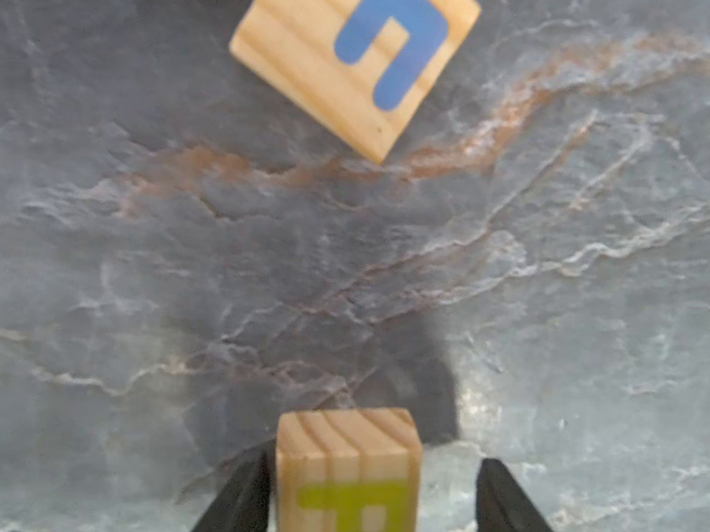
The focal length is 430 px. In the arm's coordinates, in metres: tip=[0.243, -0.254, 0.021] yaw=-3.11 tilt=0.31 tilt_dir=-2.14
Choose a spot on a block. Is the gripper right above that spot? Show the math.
Block: at (357, 23)
Spot straight below the gripper: (359, 486)
Gap right in the image ≈ 0.000 m
Gap up in the image ≈ 0.087 m
Image right, in the arm's axes = (cos(yaw), sin(yaw)) = (cos(-3.11), sin(-3.11)) = (-1.000, -0.032)
Image up, in the arm's axes = (-sin(yaw), cos(yaw)) = (0.032, -1.000)
Move = gap right × image right + gap up × image up = 0.000 × (-1.000, -0.032) + 0.087 × (0.032, -1.000) = (0.003, -0.087) m
Goal = tip + move = (0.243, -0.254) + (0.003, -0.087) = (0.246, -0.341) m
Length of the move = √(0.003² + (-0.087)²) = 0.087 m
Lined up (within 0.02 m)? 0.087 ≥ 0.02, so no
